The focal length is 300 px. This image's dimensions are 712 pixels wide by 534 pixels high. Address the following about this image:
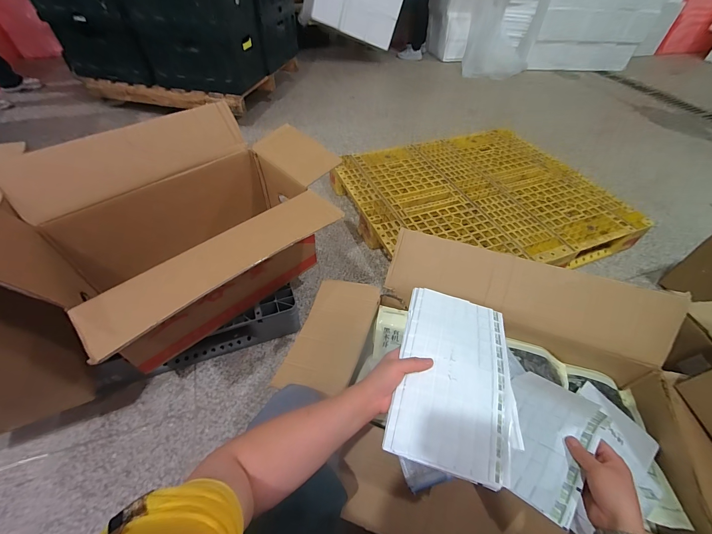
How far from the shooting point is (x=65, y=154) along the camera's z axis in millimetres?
751

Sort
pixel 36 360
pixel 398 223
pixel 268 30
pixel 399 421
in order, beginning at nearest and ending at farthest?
pixel 399 421 < pixel 36 360 < pixel 398 223 < pixel 268 30

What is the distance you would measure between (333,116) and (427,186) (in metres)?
1.317

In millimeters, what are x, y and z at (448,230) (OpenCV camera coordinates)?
(400, -157, 1310)

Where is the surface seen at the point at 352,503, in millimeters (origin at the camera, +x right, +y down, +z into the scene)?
(-6, 393, 507)

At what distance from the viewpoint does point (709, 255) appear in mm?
1221

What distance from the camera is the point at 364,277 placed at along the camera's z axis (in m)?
1.308

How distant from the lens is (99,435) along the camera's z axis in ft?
2.922

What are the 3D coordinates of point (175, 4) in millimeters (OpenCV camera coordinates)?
(-1029, -1495, 1734)

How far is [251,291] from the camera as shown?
95.5cm

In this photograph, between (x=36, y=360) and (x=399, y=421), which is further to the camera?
(x=36, y=360)

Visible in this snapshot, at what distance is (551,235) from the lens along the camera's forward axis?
1329mm

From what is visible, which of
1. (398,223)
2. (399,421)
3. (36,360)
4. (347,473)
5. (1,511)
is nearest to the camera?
(399,421)

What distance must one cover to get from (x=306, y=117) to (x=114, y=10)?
1.241m

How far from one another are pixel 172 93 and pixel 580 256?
2.695 meters

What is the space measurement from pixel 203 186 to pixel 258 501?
936 mm

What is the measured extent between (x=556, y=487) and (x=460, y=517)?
165 mm

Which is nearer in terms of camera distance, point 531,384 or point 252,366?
point 531,384

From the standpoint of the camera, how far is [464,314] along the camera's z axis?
1.777 ft

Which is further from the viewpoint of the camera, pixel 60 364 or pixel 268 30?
pixel 268 30

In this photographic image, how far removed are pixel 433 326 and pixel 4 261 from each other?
78.7 cm

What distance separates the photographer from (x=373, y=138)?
2251mm

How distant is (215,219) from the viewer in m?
1.093
